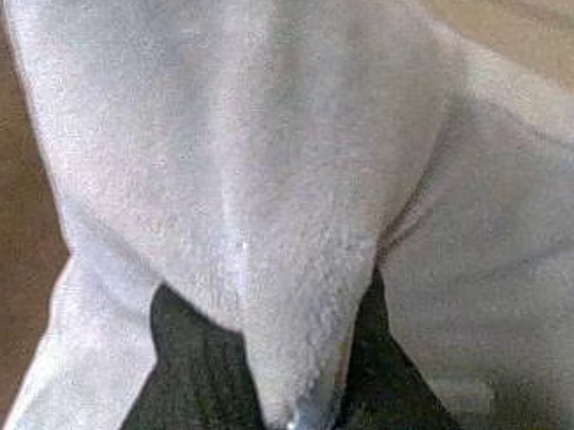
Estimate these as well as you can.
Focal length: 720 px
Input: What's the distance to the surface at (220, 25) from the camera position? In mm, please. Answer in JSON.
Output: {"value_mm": 89}
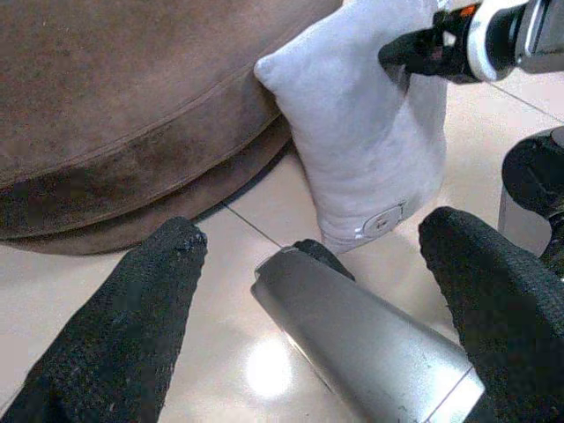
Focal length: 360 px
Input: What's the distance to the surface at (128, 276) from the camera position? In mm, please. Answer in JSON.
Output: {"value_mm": 70}
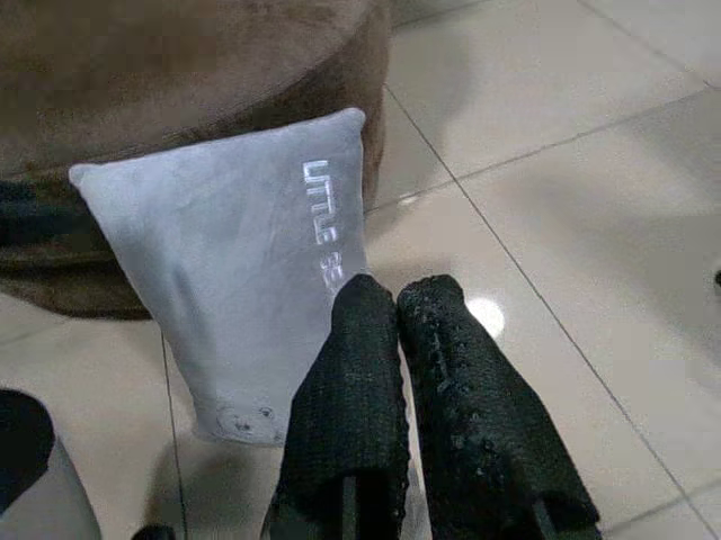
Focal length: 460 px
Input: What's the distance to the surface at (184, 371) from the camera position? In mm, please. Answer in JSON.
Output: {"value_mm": 524}
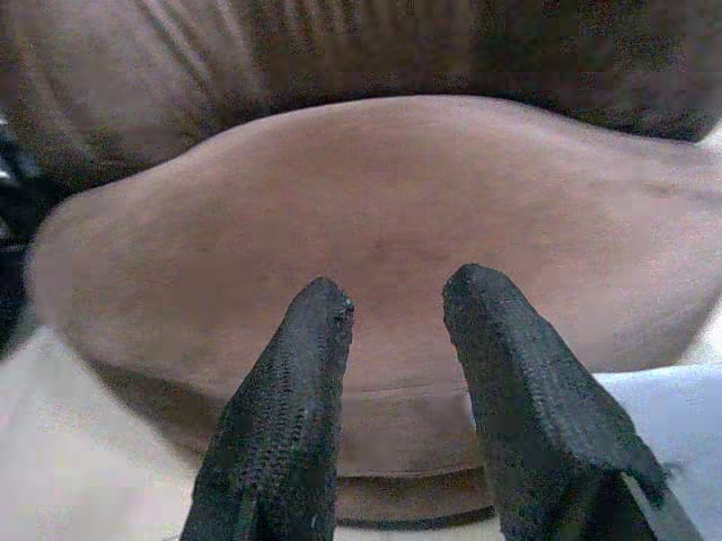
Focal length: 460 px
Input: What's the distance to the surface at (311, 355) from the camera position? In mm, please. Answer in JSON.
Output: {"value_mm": 71}
